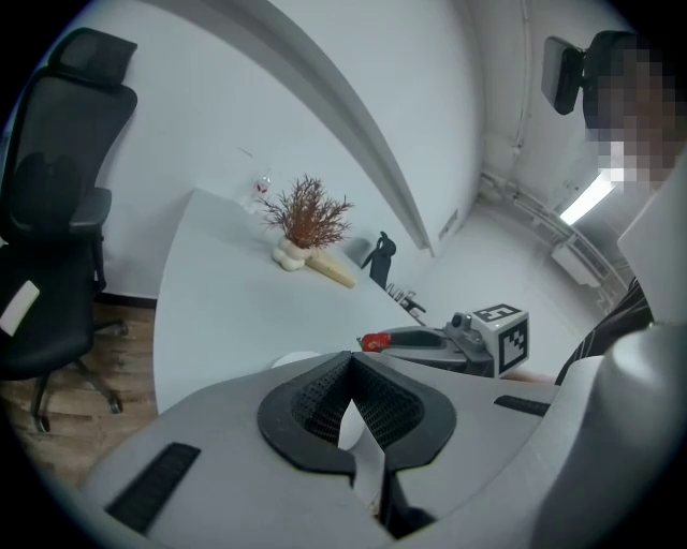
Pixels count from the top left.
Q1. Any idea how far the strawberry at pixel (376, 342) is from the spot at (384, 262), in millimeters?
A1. 1301 mm

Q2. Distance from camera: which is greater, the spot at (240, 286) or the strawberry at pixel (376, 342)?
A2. the spot at (240, 286)

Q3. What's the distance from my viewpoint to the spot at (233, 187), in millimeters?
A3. 603 mm

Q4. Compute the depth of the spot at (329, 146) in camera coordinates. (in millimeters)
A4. 745 mm

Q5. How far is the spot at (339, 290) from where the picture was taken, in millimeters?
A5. 591 mm

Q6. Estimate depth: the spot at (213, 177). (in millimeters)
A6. 519 mm

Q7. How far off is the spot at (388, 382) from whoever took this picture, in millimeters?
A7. 67 mm

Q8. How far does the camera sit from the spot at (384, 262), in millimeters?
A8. 1435 mm

